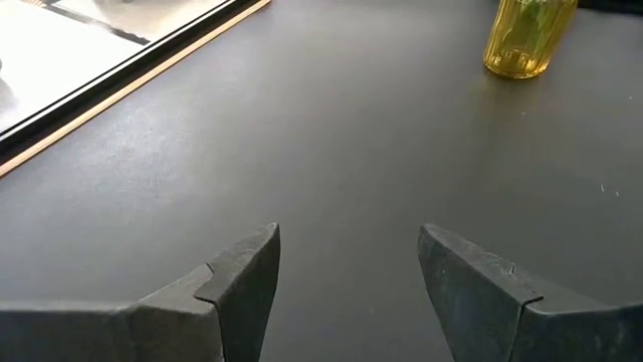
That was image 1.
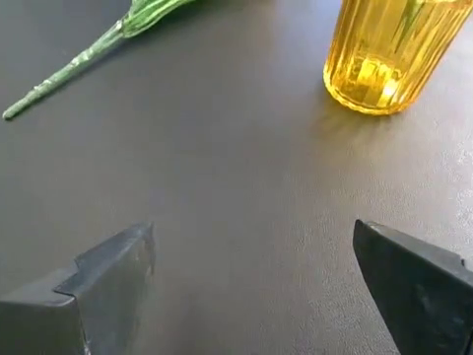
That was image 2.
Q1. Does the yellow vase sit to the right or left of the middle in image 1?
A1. right

